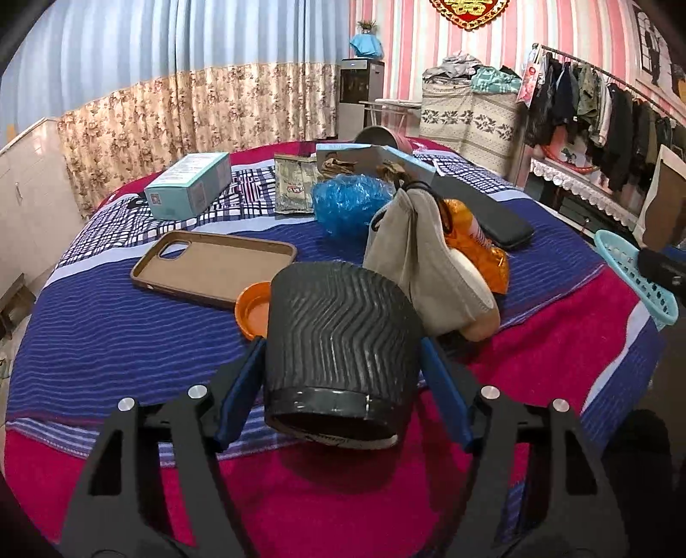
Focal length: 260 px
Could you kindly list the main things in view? In view are a dark ridged object, a brown phone case, a teal box, a crumpled blue plastic bag, a beige cloth item, an orange packet, a small orange round item, a light blue-green basket, curtains and hanging clothes.
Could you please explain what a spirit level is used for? A spirit level is used to check whether a surface is perfectly horizontal or vertical.
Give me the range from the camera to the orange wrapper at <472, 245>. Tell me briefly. Somewhere near 13.6 cm.
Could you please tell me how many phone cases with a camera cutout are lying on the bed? One
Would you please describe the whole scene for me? A two-fingered gripper holds a dark, wavy-ridged object above a bed covered with a striped cloth, where various small items are gathered. Behind the bed are long curtains, a pink striped wall and a rack of hanging clothes.
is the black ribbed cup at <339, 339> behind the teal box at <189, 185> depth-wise no
